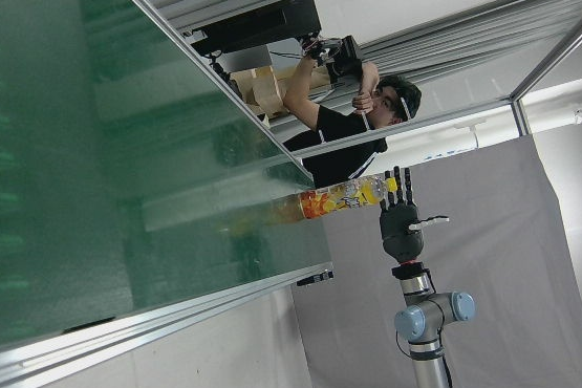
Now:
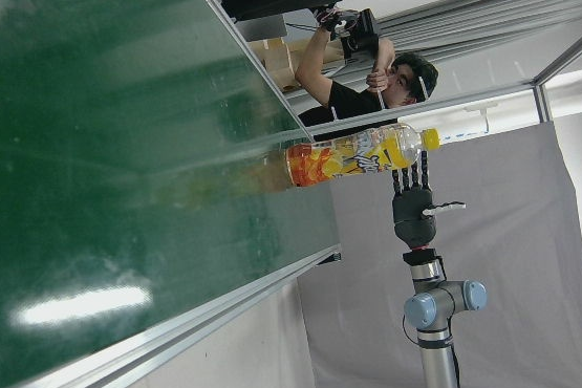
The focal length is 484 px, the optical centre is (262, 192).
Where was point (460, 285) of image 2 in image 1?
[448, 297]
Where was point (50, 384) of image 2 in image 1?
[27, 356]
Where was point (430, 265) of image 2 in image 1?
[419, 279]
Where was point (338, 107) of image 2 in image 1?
[325, 130]
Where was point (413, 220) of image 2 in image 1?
[400, 235]
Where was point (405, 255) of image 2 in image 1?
[394, 270]
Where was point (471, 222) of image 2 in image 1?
[459, 236]
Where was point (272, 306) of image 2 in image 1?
[266, 325]
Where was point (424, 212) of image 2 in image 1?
[409, 227]
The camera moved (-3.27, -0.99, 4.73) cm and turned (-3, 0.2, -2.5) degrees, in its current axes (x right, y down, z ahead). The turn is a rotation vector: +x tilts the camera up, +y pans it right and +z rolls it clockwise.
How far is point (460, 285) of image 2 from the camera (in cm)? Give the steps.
Same point in image 1: (448, 297)
Lens distortion: small
Corrected for the turn = (448, 297) rotated by (3, -0.2, 2.5) degrees = (440, 278)
Parallax in x = 440 - 460 = -20 px
Pixels from centre = 440 - 262 = 178 px
Depth = (focal length · move right - pixels from centre · move ahead) / parallax = (484 · (-3.27) - 178 · 4.73) / (-20) = (-1582.68 - 841.94) / (-20) = -2424.62 / (-20) = 121.2 cm
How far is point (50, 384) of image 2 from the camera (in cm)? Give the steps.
Same point in image 1: (27, 356)
Lens distortion: small
Corrected for the turn = (27, 356) rotated by (3, -0.2, 2.5) degrees = (22, 318)
Parallax in y = 318 - 384 = -66 px
Pixels from centre = 318 - 192 = 126 px
Depth = (focal length · move down - pixels from centre · move ahead) / parallax = (484 · (-0.99) - 126 · 4.73) / (-66) = (-479.16 - 595.98) / (-66) = -1075.14 / (-66) = 16.3 cm
